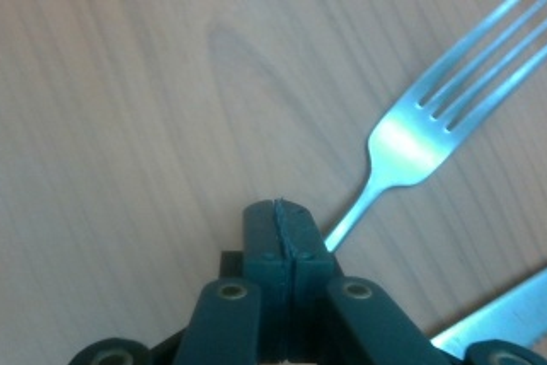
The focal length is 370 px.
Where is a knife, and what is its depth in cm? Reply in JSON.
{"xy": [534, 299], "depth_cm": 11.6}
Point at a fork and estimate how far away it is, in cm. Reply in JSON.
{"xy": [425, 128], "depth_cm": 12.0}
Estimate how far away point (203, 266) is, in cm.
11.6
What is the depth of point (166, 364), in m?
0.061
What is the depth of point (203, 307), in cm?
6.5
